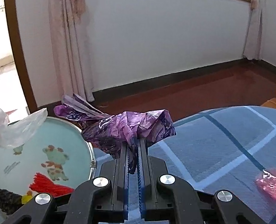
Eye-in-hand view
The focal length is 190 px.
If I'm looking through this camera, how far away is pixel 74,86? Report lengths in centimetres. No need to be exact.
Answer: 110 cm
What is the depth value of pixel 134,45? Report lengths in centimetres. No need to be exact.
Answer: 131 cm
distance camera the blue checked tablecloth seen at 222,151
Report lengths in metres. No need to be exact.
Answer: 0.25 m
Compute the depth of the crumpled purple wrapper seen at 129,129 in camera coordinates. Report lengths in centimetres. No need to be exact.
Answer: 12 cm
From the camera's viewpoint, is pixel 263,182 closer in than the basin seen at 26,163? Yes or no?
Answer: yes
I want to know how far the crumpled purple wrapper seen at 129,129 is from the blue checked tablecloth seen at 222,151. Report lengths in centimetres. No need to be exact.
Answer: 19 cm
